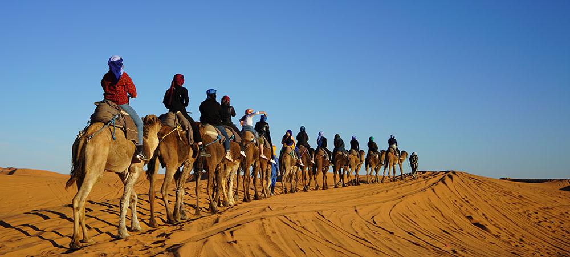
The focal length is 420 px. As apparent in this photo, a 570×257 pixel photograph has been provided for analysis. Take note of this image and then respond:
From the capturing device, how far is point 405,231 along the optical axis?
10859 mm

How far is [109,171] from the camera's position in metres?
7.80

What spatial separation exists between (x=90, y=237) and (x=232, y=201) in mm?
7180

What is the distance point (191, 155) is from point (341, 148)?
1526 cm

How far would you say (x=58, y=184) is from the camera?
25.9 m

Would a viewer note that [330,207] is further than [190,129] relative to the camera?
Yes

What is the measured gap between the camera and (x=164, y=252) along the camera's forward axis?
21.0ft

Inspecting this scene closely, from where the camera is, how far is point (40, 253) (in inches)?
275

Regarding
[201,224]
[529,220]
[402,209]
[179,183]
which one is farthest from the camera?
[529,220]

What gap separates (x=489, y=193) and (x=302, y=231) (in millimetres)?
15238

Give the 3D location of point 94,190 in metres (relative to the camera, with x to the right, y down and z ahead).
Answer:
(-11.52, 3.74, 25.34)

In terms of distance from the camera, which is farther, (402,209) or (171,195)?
(171,195)

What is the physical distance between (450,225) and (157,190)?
17.2 meters

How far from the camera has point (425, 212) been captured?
14.3 metres

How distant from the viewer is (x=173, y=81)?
33.9 ft

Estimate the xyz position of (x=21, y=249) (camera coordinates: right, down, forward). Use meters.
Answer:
(-4.44, 2.05, 7.09)

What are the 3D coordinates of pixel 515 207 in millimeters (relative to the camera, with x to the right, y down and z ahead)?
(10120, 3440, 18406)

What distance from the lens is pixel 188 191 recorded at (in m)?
19.5

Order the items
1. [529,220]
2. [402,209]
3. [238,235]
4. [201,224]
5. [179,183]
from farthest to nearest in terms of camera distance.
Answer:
[529,220]
[402,209]
[179,183]
[201,224]
[238,235]

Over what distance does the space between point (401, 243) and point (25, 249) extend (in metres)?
7.14

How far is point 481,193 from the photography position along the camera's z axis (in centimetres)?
1956

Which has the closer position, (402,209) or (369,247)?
(369,247)

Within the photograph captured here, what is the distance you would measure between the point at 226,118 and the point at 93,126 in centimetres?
633
